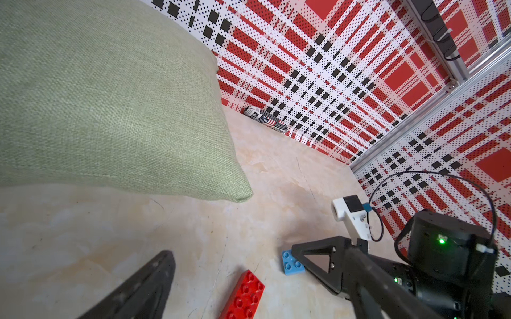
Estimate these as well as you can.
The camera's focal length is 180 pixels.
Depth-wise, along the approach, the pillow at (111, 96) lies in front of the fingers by 9.7 centimeters.
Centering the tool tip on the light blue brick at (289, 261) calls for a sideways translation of 5.1 centimeters to the right.
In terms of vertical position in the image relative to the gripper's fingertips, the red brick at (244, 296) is further down.
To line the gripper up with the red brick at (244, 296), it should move 1.7 centimeters to the left and 16.0 centimeters down.
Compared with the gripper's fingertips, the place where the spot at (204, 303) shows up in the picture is lower.
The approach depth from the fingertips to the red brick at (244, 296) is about 6.5 centimeters.
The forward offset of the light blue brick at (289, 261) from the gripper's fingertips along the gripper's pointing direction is 13.0 centimeters.
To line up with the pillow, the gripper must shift left.
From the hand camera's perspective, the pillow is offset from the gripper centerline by 6.2 centimeters up.
